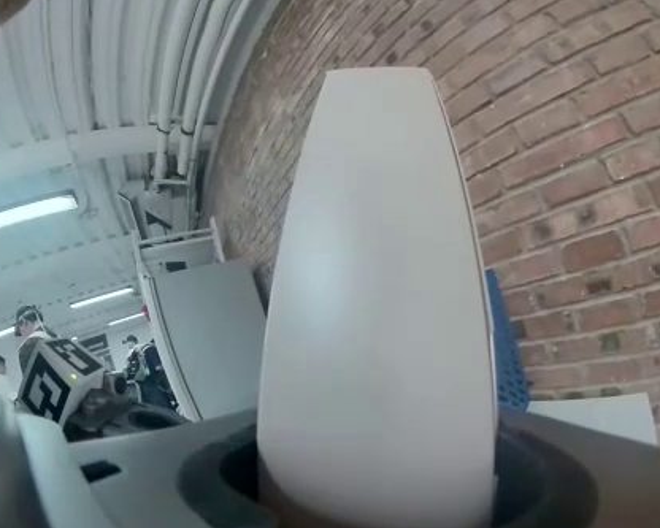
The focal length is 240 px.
i need the depth for pixel x=237, y=230
Answer:
1.646 m.
Can you tell me whether pixel x=465, y=127 or pixel x=214, y=363 is closer to the camera?
Answer:
Pixel x=465, y=127.
Quick one: depth of pixel x=202, y=216?
Answer:
2.690 m.
What's the 3D distance pixel x=527, y=362 to pixel x=202, y=216?
Answer:
3.080 m.
Where along the depth axis is pixel x=546, y=265, counting from the camera?
Answer:
0.318 m.
Could you check which is nearer to the camera, pixel x=419, y=417 or pixel x=527, y=362?
Answer:
Pixel x=419, y=417.
Measure pixel x=465, y=127 to pixel x=419, y=417, straight line.
Answer:
0.529 m.
